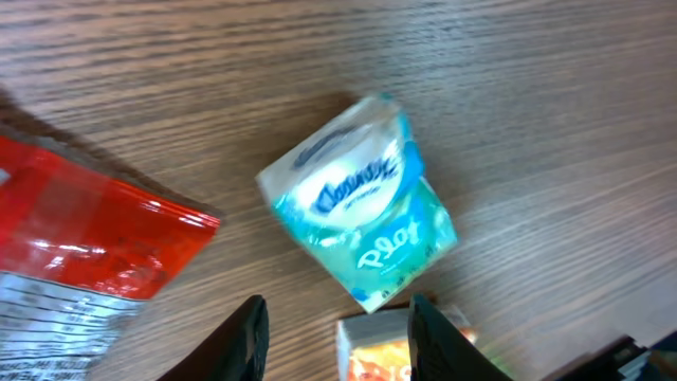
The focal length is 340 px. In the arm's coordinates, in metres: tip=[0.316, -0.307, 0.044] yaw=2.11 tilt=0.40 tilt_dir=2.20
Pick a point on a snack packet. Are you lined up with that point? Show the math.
Snack packet: pixel (349, 194)
Where the gripper would land: (285, 224)
Error right in the image ≈ 0.011 m
Error up in the image ≈ 0.027 m
Image right, in the arm's axes = (cos(yaw), sin(yaw)) = (cos(2.11), sin(2.11)) = (-0.513, 0.858)
Image up, in the arm's axes = (-sin(yaw), cos(yaw)) = (-0.858, -0.513)
Move = error right × image right + error up × image up = 0.011 × (-0.513, 0.858) + 0.027 × (-0.858, -0.513) = (-0.029, -0.004) m
New position = tip + move = (0.316, -0.307) + (-0.029, -0.004) = (0.287, -0.311) m
Length of the move = √((-0.029)² + (-0.004)²) = 0.029 m
Lined up (within 0.02 m)? 0.029 ≥ 0.02, so no
